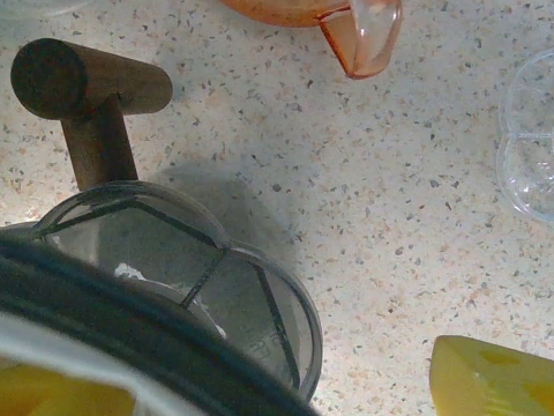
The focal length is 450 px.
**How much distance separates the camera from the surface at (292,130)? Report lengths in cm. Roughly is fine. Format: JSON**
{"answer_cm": 20}

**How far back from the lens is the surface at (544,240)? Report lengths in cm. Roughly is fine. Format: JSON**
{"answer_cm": 21}

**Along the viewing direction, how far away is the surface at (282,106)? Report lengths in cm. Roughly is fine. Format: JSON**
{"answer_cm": 20}

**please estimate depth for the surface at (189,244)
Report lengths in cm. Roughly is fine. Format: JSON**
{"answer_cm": 10}

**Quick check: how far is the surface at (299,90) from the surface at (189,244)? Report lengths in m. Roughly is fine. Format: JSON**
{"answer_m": 0.12}

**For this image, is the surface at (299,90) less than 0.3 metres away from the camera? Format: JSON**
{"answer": true}

